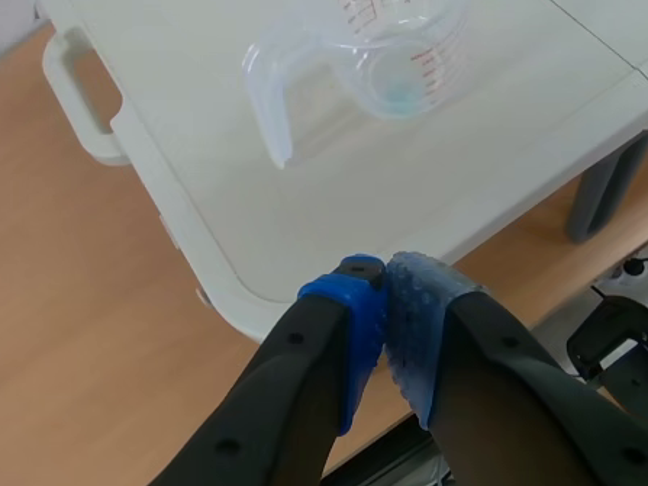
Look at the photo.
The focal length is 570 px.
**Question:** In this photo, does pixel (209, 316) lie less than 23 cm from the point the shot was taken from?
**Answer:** no

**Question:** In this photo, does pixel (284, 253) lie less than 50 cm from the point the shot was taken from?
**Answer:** yes

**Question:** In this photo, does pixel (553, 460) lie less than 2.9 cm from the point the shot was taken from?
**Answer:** no

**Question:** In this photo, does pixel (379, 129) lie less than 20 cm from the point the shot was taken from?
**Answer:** no

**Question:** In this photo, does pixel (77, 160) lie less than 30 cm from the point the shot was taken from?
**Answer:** no

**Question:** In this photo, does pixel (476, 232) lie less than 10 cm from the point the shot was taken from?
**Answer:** no

